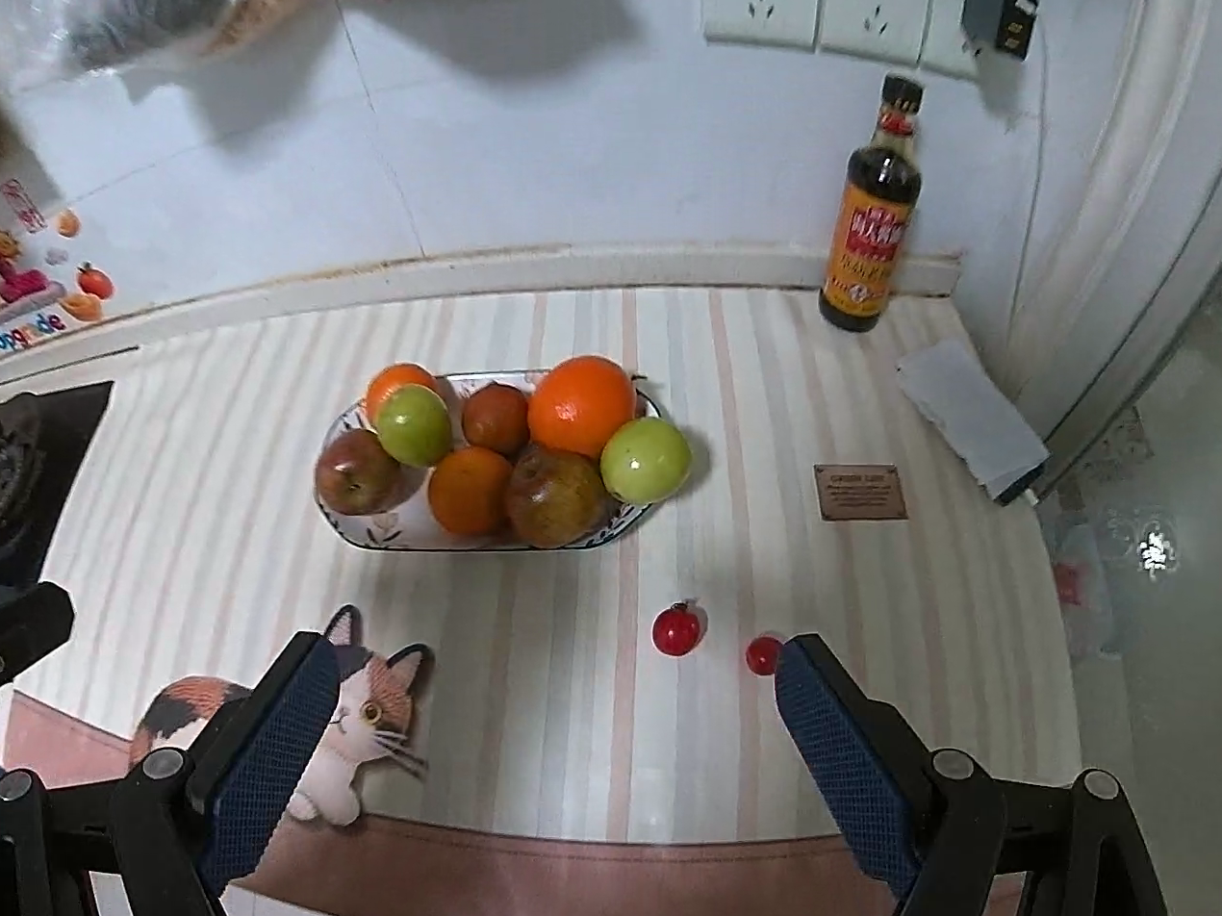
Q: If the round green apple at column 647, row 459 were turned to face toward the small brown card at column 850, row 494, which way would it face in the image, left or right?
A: Right.
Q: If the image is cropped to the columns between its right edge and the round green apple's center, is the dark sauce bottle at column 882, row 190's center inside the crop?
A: Yes.
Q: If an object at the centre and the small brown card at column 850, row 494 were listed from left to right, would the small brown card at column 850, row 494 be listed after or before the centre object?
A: After.
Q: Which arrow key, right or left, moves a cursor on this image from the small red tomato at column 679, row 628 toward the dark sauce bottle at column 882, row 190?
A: Right.
